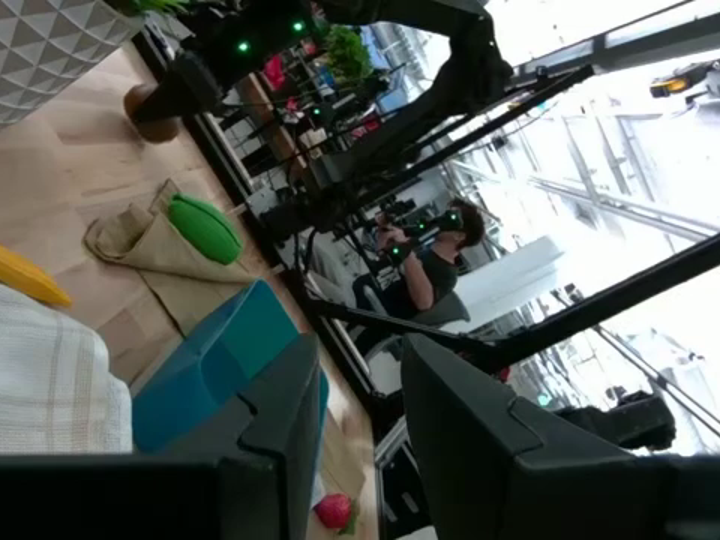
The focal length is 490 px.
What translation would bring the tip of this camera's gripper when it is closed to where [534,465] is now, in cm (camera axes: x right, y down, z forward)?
(1.8, 0.2, -5.3)

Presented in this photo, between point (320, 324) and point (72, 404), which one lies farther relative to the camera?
point (320, 324)

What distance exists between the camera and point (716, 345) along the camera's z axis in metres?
3.62

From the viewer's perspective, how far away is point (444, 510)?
0.08m

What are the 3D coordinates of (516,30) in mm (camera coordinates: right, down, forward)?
(1169, -1801, 3748)

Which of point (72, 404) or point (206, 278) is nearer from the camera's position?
point (72, 404)

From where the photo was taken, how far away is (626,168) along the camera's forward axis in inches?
152.89

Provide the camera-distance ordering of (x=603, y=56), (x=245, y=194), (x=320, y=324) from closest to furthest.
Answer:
(x=245, y=194) < (x=320, y=324) < (x=603, y=56)

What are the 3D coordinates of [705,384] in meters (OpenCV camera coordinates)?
(2.530, 0.845, 3.731)

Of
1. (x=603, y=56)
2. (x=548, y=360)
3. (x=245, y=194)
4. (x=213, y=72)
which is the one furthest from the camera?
(x=548, y=360)

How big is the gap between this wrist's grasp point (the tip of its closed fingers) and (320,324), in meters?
0.69

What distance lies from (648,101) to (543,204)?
1118 mm

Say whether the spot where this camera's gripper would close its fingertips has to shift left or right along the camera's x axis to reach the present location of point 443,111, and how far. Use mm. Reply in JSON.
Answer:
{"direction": "right", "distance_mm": 104}

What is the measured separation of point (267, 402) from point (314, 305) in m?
0.72

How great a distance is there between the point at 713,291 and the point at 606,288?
11.286 ft

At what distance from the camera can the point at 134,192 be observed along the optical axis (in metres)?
0.44

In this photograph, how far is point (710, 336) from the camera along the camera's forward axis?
365.6cm

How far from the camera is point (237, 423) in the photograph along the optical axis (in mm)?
64

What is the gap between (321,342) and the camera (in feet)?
2.62

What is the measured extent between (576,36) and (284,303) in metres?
2.92

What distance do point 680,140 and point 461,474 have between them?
12.960ft

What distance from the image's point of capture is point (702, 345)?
3749mm

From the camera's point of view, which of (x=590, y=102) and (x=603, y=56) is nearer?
(x=603, y=56)

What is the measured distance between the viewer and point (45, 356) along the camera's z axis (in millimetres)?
217

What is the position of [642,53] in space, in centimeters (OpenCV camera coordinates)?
(137.8, -106.2, 248.0)

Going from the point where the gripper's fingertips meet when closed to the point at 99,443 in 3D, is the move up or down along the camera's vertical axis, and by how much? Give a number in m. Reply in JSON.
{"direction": "down", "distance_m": 0.064}
